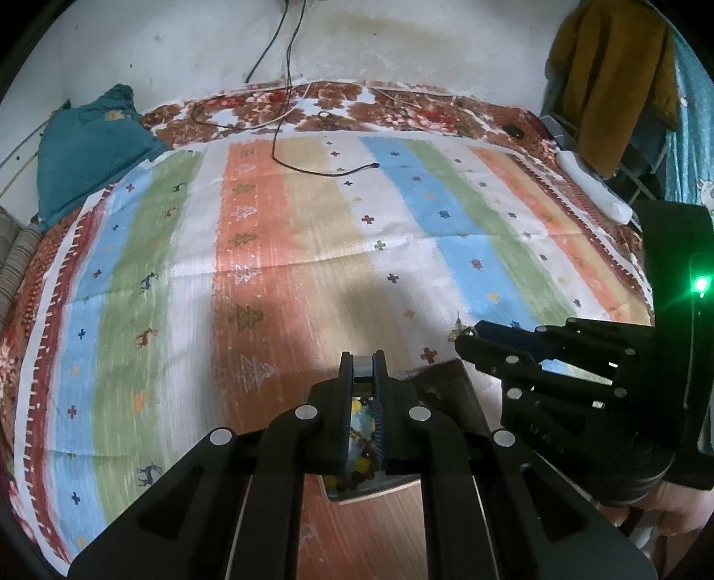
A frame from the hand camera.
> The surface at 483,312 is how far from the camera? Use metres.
Approximately 0.347 m
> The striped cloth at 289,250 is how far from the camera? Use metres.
Approximately 0.364 m
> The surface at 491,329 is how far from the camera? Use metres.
Approximately 0.166 m
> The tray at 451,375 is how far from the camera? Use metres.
Approximately 0.233 m
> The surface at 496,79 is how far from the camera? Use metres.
Approximately 0.817 m
